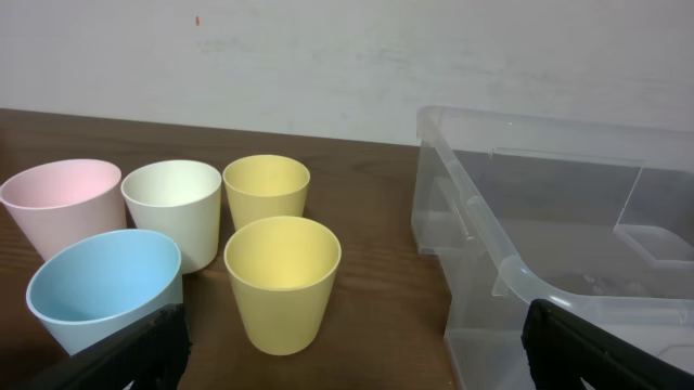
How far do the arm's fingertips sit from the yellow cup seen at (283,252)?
7.3 inches
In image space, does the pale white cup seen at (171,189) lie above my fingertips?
yes
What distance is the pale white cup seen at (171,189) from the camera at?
12.8 inches
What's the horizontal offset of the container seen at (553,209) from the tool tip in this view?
10.2 inches to the right
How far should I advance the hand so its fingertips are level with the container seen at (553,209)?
12.7 inches
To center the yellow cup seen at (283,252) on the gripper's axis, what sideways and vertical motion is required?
2.0 inches to the left, 3.5 inches down
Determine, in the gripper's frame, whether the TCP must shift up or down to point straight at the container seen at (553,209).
down
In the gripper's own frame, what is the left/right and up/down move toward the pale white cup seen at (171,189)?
6.5 inches to the left, 2.6 inches down
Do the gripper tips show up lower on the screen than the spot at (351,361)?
no
